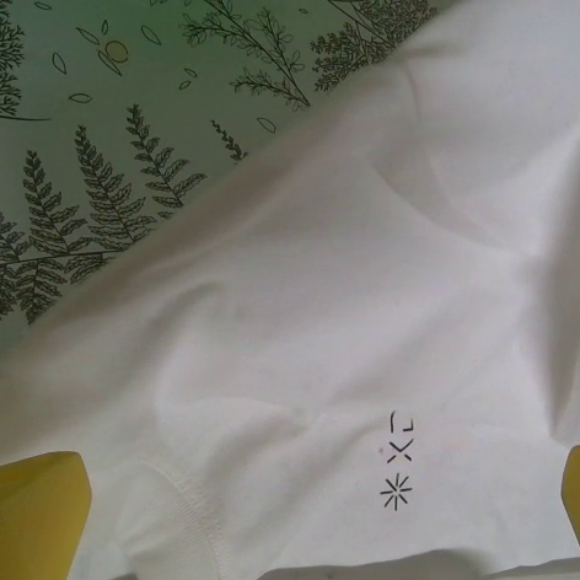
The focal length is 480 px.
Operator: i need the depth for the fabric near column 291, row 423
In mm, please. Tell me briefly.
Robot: Roughly 196 millimeters from the viewpoint.
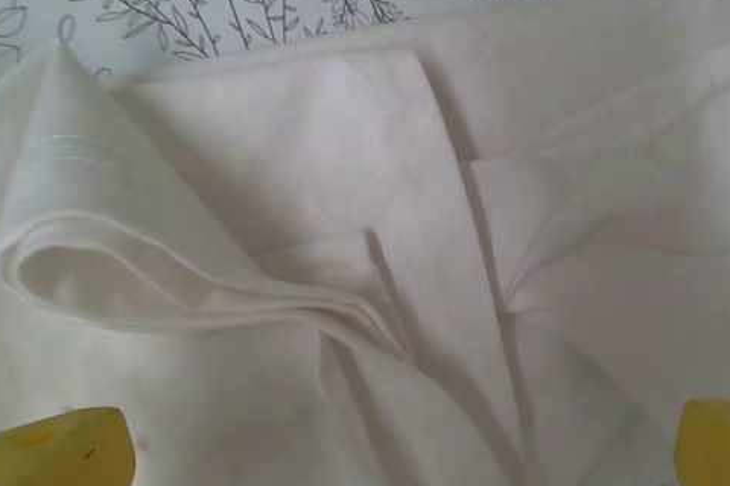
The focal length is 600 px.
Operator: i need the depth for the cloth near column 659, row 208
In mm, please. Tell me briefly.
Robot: Roughly 241 millimeters from the viewpoint.
